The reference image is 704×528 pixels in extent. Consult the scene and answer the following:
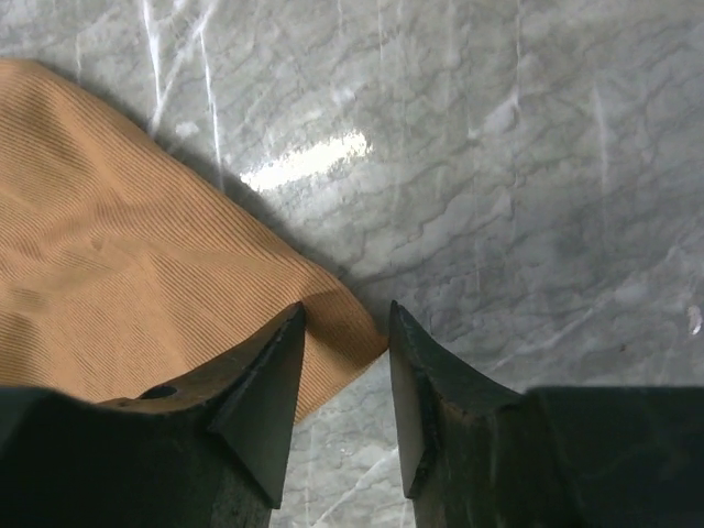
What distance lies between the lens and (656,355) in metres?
0.13

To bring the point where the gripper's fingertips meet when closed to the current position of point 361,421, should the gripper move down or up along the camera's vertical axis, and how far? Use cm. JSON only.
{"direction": "down", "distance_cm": 4.4}

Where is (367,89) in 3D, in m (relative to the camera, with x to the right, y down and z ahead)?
(0.002, -0.053, 0.134)

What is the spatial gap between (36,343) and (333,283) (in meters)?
0.15

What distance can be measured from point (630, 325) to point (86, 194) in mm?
192

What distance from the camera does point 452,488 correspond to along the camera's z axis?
0.200ft

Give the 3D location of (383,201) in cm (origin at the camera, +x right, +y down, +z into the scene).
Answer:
(0.7, -2.0, 14.2)

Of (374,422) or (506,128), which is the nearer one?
(506,128)

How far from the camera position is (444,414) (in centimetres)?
5.8

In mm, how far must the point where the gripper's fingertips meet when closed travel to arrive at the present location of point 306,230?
32

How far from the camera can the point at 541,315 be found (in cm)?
13.9

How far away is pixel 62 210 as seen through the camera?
0.16 metres

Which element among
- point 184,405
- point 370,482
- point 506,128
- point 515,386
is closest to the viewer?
point 184,405

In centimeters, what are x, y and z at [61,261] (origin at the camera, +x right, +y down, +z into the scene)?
(-12.0, 0.0, 17.1)

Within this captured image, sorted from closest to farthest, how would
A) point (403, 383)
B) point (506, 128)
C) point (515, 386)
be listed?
point (403, 383)
point (506, 128)
point (515, 386)

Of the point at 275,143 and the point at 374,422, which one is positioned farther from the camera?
the point at 374,422

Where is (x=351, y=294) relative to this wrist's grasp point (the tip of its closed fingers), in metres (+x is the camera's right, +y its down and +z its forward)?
(0.002, -0.007, 0.000)

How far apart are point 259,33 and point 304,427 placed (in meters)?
0.14

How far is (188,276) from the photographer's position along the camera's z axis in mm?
159

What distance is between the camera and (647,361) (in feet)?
0.44

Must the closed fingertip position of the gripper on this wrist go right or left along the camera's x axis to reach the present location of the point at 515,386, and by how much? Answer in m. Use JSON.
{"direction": "right", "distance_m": 0.058}

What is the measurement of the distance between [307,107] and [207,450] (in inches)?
4.34

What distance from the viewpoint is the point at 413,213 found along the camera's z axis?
140 mm

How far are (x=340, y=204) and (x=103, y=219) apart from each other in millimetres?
88

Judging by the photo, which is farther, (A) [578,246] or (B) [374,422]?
(B) [374,422]

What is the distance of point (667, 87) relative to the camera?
115 millimetres

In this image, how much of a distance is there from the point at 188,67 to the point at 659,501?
163mm
